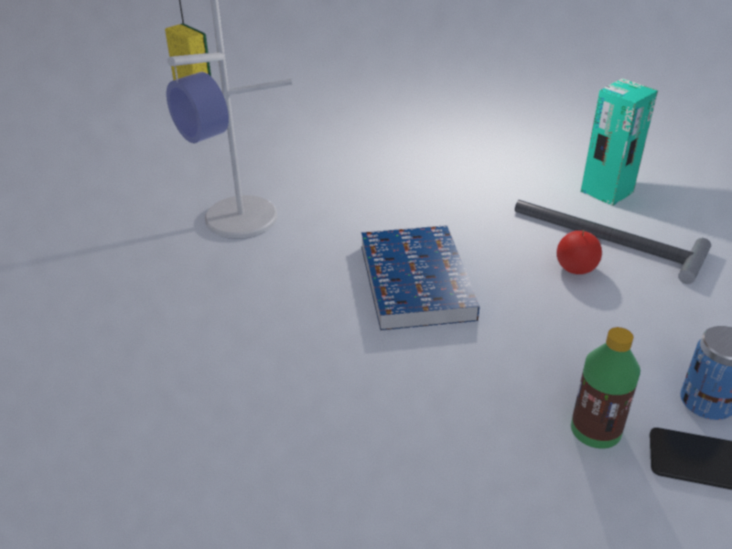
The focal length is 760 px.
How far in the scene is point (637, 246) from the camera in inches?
51.58

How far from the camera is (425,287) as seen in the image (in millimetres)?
1196

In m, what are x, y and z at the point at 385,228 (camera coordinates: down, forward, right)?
(-0.084, 1.384, 0.036)

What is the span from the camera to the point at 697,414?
101.5 cm

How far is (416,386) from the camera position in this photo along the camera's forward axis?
3.505ft

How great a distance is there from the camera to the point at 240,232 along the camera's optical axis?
1.352m

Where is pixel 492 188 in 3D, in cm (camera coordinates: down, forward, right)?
(-16.7, 149.1, 24.8)

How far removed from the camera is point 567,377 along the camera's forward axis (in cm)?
108.1

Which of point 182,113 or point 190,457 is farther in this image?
point 182,113

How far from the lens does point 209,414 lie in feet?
3.380

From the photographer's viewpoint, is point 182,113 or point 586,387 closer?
point 586,387

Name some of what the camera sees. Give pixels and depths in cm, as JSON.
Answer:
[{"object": "bottle", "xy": [606, 391], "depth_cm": 91.8}, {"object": "book", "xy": [417, 278], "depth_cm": 121.5}, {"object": "box", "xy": [618, 140], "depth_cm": 136.7}]

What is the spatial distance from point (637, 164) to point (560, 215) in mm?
196

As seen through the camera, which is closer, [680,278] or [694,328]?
[694,328]

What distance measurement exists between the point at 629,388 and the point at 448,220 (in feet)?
1.853

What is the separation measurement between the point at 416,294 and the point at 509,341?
0.520ft

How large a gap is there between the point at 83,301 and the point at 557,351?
746mm

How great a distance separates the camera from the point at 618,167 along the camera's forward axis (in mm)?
1391
